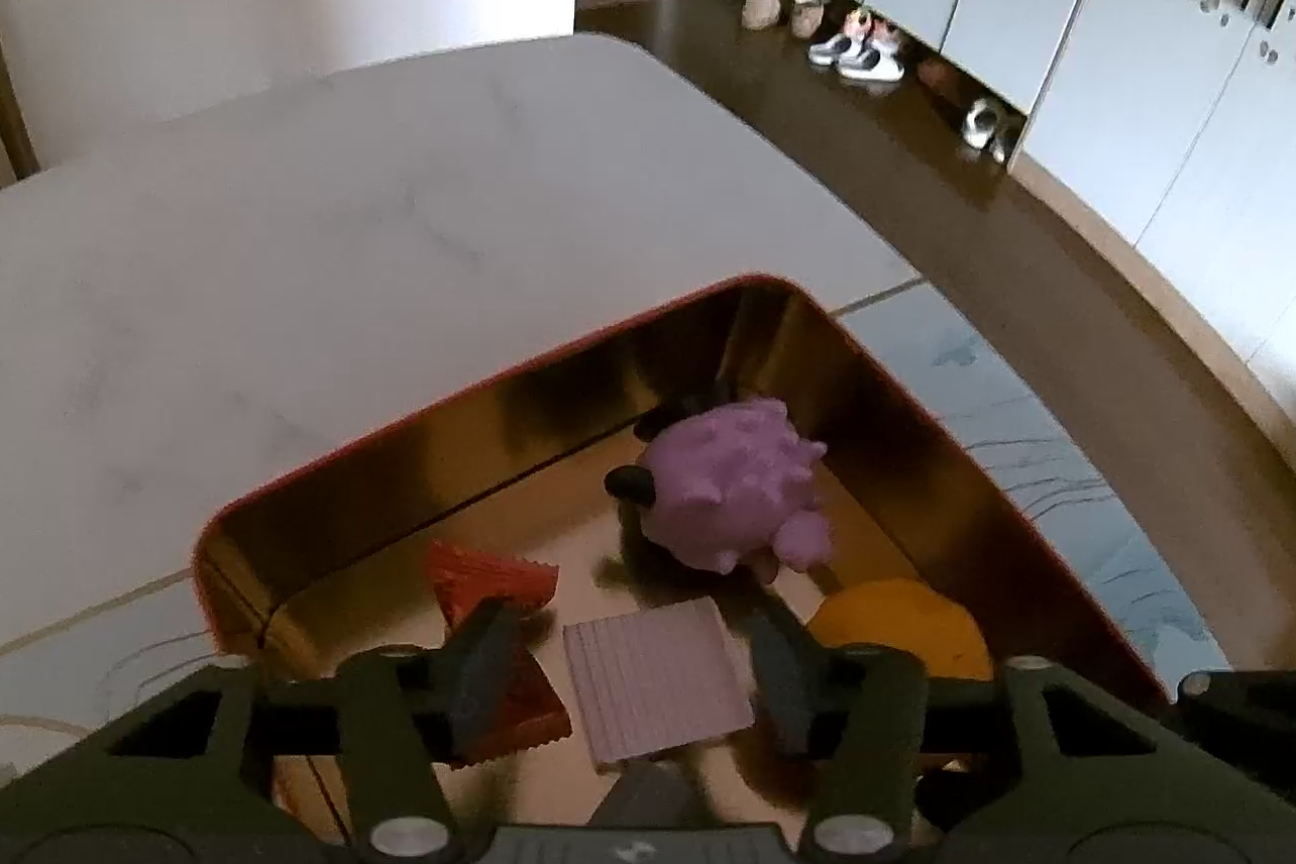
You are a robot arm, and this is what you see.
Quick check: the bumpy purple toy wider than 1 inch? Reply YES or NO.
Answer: YES
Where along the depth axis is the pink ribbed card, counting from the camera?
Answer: 7.6 inches
